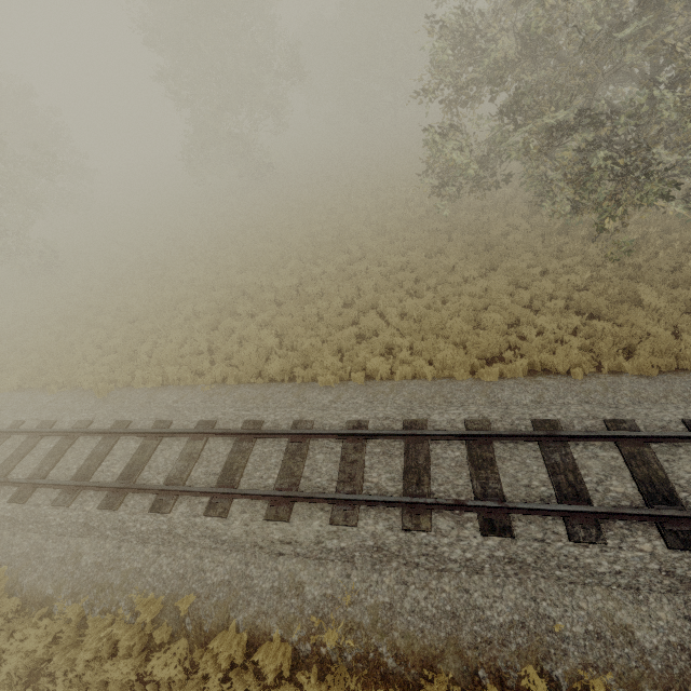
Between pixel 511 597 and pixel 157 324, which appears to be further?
pixel 157 324

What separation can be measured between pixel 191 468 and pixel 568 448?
8.35m

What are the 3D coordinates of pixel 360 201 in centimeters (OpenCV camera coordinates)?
(90, -892, 2138)

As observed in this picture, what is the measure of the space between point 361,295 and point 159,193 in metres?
32.5

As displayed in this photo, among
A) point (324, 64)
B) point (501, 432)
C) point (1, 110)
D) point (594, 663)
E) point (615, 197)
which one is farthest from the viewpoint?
point (324, 64)

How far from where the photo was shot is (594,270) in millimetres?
12328

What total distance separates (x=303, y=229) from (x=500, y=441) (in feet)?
52.9

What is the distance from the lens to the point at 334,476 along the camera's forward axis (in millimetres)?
7504

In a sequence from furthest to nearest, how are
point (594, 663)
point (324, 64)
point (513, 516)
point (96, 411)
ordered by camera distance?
1. point (324, 64)
2. point (96, 411)
3. point (513, 516)
4. point (594, 663)

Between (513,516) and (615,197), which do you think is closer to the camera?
(513,516)

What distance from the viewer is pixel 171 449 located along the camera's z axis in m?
8.95

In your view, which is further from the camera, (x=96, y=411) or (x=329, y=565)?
(x=96, y=411)

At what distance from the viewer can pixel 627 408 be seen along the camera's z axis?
7496mm

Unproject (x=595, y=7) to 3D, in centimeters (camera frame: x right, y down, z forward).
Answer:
(635, -860, 877)

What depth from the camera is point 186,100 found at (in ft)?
79.4

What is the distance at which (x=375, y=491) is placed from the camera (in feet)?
23.2

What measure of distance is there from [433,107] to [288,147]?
815 inches

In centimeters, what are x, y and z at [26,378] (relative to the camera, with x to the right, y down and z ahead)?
(-1261, 130, 1366)

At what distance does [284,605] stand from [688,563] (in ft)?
21.2

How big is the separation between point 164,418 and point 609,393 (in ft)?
37.6

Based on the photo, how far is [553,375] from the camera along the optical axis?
9078 millimetres

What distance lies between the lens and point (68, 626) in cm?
662
